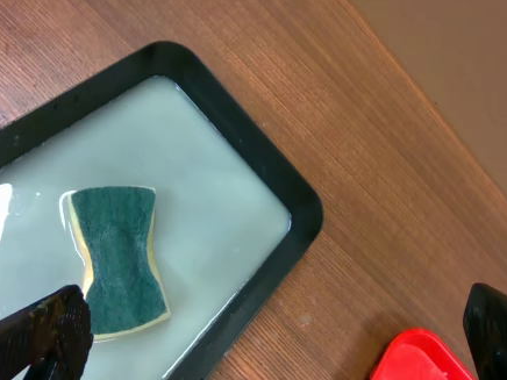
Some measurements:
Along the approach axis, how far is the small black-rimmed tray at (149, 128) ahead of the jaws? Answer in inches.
8.1 inches
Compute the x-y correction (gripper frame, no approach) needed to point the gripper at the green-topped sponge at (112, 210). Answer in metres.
0.102 metres left, then 0.052 metres down
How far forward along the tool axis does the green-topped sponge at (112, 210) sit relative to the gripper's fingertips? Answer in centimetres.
12.8 centimetres
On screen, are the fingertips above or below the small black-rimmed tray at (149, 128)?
Below
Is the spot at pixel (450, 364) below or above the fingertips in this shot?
Below
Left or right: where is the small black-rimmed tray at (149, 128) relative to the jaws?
Left
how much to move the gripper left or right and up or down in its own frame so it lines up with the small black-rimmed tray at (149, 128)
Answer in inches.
3.9 inches left, then 1.0 inches down
